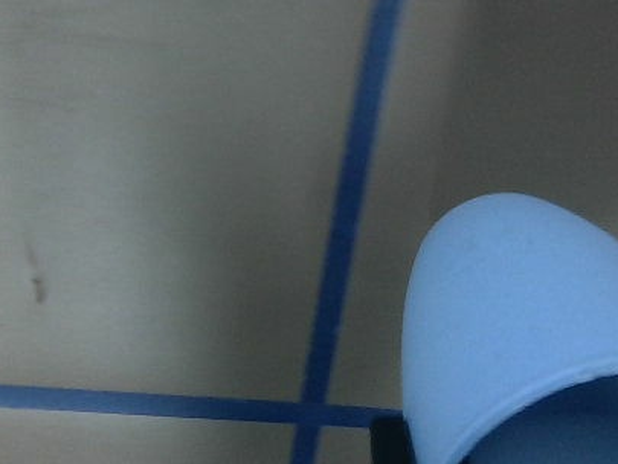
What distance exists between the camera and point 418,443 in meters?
0.142

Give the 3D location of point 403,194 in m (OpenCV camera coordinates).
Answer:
(0.034, -0.014, 0.255)

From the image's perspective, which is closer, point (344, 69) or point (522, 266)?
point (522, 266)

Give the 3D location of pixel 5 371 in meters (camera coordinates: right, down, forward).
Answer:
(-0.115, 0.053, 0.279)

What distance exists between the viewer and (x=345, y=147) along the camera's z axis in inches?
9.76

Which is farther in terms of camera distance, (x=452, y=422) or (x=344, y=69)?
(x=344, y=69)

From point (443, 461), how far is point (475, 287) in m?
0.047

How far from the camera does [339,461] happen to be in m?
0.298

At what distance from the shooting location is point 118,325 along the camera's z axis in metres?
0.273

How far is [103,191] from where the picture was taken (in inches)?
9.95

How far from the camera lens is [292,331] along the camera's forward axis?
27.5cm

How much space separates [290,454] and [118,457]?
69 mm

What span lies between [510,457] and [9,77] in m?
0.195

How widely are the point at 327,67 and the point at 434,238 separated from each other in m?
0.072

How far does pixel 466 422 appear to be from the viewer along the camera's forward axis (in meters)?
0.131

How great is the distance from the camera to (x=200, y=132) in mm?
245

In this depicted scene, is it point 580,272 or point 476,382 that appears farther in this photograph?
point 580,272

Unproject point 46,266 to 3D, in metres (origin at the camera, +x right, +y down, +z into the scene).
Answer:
(-0.094, 0.012, 0.263)

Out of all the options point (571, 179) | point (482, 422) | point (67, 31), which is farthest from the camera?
point (571, 179)

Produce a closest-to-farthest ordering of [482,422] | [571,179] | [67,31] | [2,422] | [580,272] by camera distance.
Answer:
[482,422] → [580,272] → [67,31] → [571,179] → [2,422]

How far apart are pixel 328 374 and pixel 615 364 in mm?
164

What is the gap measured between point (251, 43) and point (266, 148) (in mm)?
36

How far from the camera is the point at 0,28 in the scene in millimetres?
231
